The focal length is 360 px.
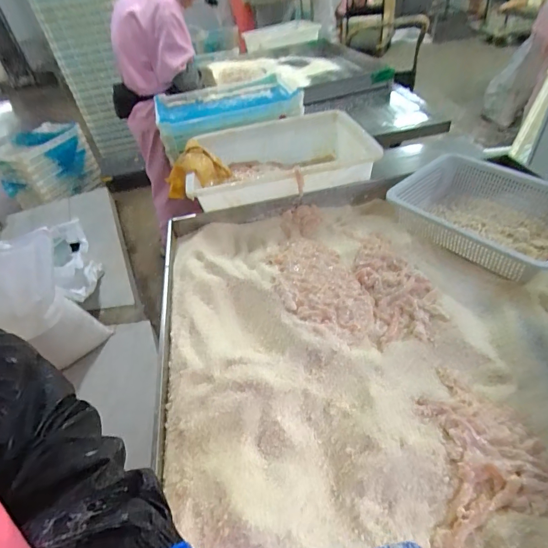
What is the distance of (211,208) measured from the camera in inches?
38.16

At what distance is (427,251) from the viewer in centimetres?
82.6

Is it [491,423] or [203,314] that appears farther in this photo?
[203,314]

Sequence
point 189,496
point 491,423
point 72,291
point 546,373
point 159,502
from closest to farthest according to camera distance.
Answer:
point 159,502
point 189,496
point 491,423
point 546,373
point 72,291

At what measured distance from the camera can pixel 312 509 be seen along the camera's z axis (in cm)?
47.1

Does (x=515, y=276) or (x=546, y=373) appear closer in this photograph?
(x=546, y=373)

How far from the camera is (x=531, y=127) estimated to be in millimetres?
1699

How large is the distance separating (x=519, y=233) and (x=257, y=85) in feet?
4.553

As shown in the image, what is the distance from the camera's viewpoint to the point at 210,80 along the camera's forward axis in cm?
210.3

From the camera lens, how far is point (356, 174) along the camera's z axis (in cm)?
96.1

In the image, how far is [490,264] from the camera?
76.8 cm

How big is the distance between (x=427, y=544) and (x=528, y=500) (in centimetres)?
14.2

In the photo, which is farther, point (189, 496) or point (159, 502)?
point (189, 496)

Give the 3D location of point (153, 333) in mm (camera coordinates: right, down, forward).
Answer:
(-564, 279, 1701)

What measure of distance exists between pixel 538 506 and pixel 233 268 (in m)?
0.647

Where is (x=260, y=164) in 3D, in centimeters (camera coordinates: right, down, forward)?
(-4.6, -35.6, 118.8)

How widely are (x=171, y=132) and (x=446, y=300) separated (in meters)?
1.223

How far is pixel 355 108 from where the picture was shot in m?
1.899

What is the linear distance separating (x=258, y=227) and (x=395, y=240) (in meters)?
0.352

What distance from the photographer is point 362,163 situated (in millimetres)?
935

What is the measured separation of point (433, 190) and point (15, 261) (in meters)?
1.418

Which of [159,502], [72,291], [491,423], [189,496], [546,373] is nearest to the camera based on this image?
[159,502]

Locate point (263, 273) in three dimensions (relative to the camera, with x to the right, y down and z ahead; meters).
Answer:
(-0.023, -0.001, 0.815)
